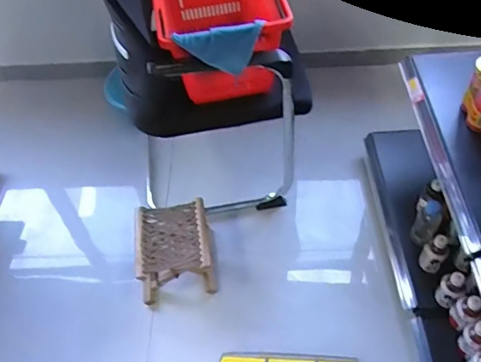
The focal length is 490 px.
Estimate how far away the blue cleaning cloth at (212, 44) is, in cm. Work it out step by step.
Opposite edges: (171, 38), (265, 23)
Real span: about 21.9 cm
Span in the image = sqrt((265 - 171)^2 + (38 - 23)^2) = 95 px
Depth = focal length * real span / span in the image = 490 * 21.9 / 95 = 113.0 cm
